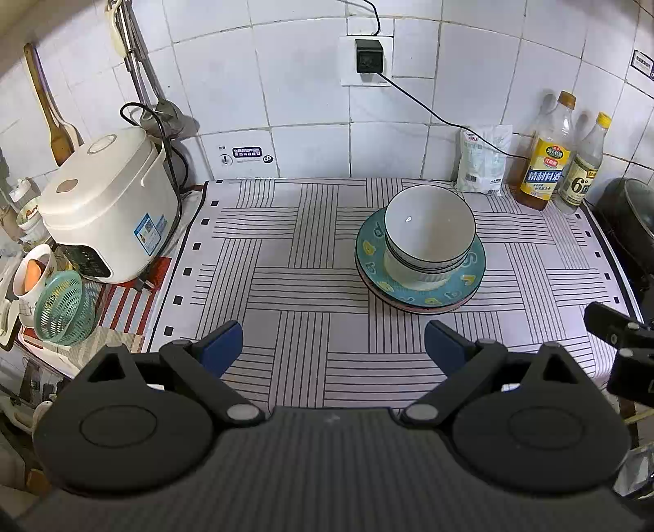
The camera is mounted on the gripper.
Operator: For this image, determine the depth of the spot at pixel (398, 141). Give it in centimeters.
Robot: Roughly 52.9cm
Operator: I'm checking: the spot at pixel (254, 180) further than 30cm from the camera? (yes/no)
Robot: Yes
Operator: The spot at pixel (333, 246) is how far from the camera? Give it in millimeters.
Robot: Roughly 485mm
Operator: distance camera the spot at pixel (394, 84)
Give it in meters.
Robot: Roughly 0.446m
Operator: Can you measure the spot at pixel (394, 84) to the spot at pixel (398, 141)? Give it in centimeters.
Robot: Roughly 11.4cm
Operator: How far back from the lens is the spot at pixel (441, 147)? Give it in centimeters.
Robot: Roughly 53.0cm
